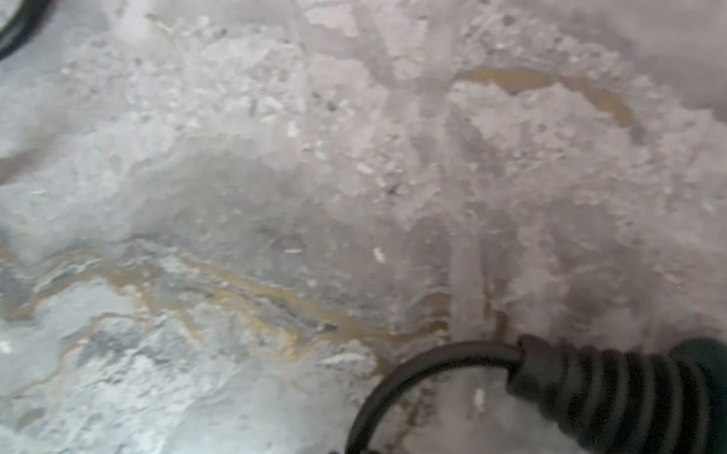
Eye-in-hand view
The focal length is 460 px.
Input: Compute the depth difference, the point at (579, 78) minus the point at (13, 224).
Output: -0.024 meters
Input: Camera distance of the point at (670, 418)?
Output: 0.081 meters
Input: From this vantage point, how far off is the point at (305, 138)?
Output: 0.106 meters
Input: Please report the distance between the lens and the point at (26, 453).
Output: 0.126 meters
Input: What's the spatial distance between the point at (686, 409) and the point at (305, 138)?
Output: 0.089 meters
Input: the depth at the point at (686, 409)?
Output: 0.082 meters
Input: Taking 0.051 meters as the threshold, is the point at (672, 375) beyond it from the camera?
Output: yes
